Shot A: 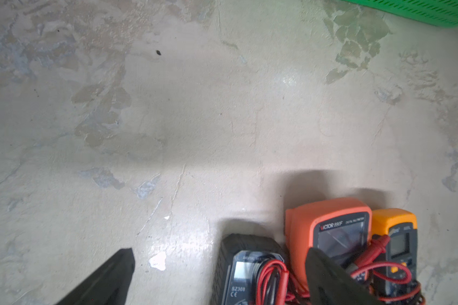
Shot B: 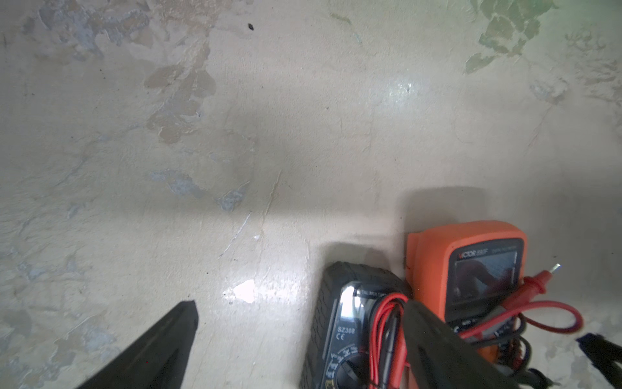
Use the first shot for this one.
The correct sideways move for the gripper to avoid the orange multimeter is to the left.
